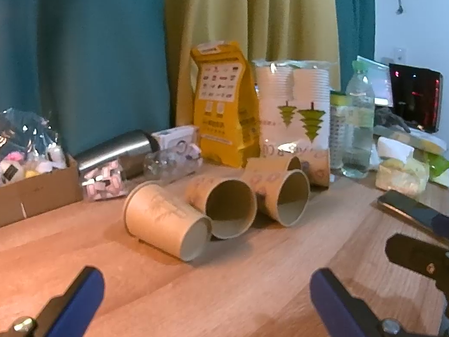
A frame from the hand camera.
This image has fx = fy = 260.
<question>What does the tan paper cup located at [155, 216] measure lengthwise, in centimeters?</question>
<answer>Estimated 10.2 cm.</answer>
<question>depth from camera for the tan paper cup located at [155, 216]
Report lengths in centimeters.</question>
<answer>26.9 cm from the camera.</answer>
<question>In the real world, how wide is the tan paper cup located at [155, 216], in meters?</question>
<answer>0.058 m or so.</answer>
